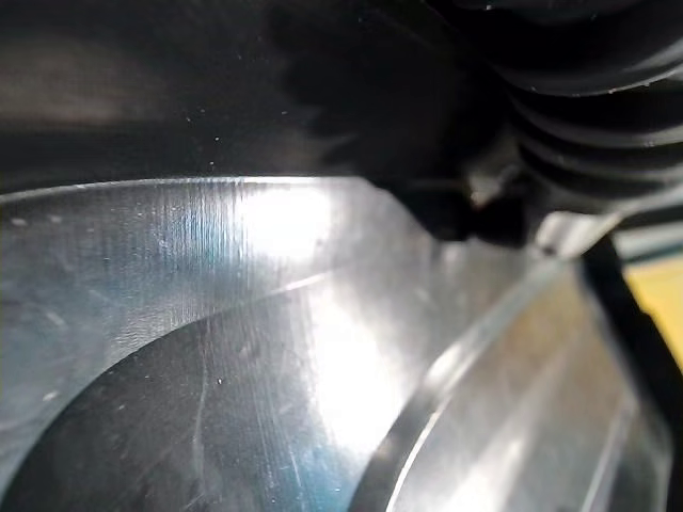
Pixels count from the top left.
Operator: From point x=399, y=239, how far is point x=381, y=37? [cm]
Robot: 5.7 centimeters
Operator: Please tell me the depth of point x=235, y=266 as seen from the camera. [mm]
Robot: 72 millimeters
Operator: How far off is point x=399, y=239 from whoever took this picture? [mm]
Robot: 103 millimeters
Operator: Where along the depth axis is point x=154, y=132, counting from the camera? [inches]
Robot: 2.2 inches
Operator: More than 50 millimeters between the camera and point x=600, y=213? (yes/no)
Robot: yes
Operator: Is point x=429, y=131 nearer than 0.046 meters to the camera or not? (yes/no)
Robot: no
